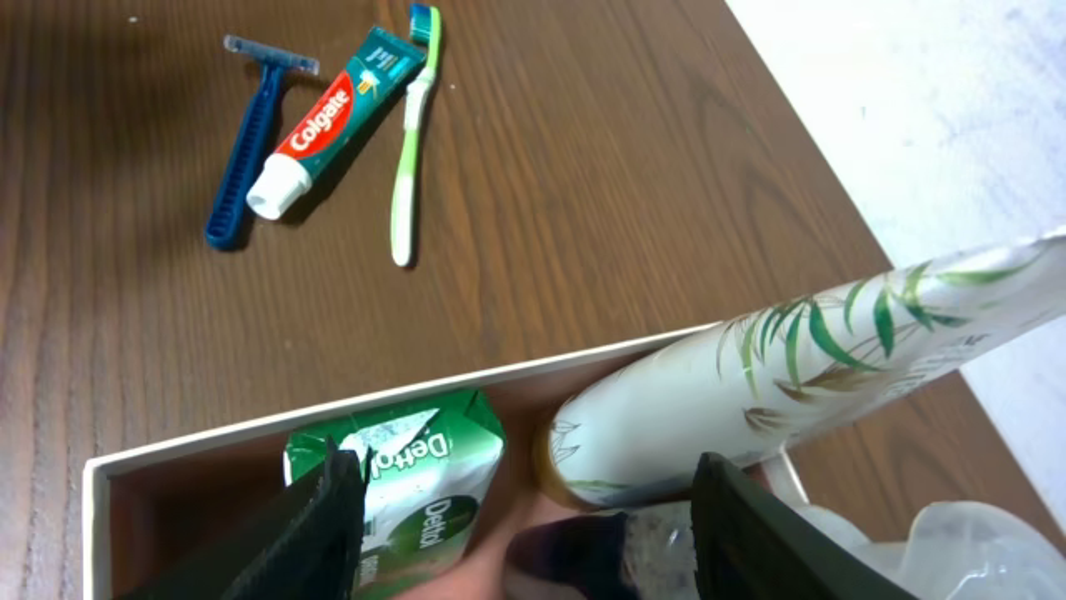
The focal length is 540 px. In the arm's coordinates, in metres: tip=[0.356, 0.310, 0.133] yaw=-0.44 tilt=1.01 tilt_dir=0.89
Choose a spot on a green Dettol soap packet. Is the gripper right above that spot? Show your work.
Green Dettol soap packet: at (430, 439)
Going straight down, the gripper lands at: (435, 543)
Offset right in the image: about -0.009 m
Offset up in the image: about 0.022 m
Image right, in the arm's axes = (cos(yaw), sin(yaw)) = (cos(-0.44), sin(-0.44)) = (0.905, -0.426)
Image up, in the arm's axes = (-sin(yaw), cos(yaw)) = (0.426, 0.905)
Move = offset right * image right + offset up * image up = -0.009 * (0.905, -0.426) + 0.022 * (0.426, 0.905) = (0.001, 0.024) m
New position = tip + move = (0.356, 0.310) + (0.001, 0.024) = (0.357, 0.334) m
Distance to move = sqrt(0.001^2 + 0.024^2) = 0.024 m
Lined up (within 0.02 m)? 0.024 >= 0.02, so no
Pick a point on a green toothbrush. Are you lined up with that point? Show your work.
Green toothbrush: at (402, 257)
Going straight down, the gripper lands at: (435, 543)
Offset right in the image: about -0.017 m
Offset up in the image: about 0.128 m
Image right, in the arm's axes = (cos(yaw), sin(yaw)) = (cos(-0.44), sin(-0.44)) = (0.905, -0.426)
Image up, in the arm's axes = (-sin(yaw), cos(yaw)) = (0.426, 0.905)
Move = offset right * image right + offset up * image up = -0.017 * (0.905, -0.426) + 0.128 * (0.426, 0.905) = (0.039, 0.123) m
New position = tip + move = (0.356, 0.310) + (0.039, 0.123) = (0.395, 0.433) m
Distance to move = sqrt(0.039^2 + 0.123^2) = 0.129 m
Lined up (within 0.02 m)? 0.129 >= 0.02, so no
